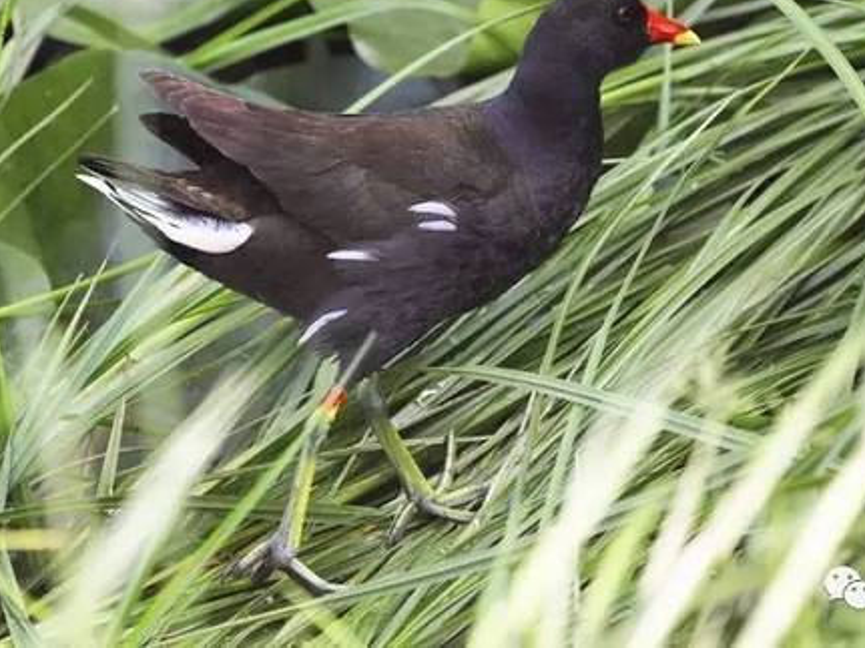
Prompt: Camera-to-black water bird range? I need it in feet.
Response: Depth: 4.0 feet.

